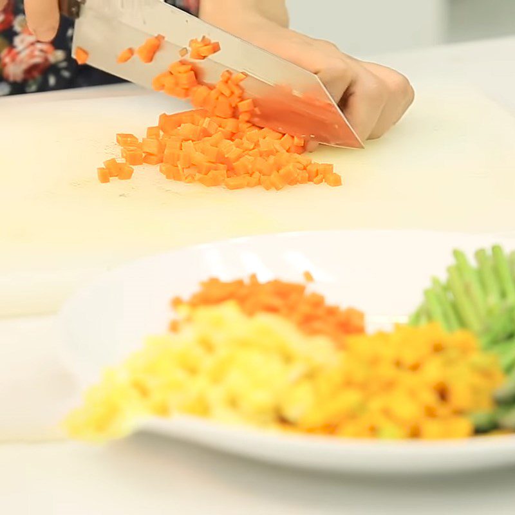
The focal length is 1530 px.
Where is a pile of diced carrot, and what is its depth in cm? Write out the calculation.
Location: (214, 134)
Opposite edges: (119, 61), (339, 185)
Size in pixels = √((339 - 119)² + (185 - 61)²) = 253 px
True size ≈ 14.0 cm
Depth = focal length × true size / size in pixels = 1530 × 14.0 / 253 = 84.7 cm
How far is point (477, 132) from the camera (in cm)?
91.7
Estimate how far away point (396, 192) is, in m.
0.802
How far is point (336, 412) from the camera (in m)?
0.461
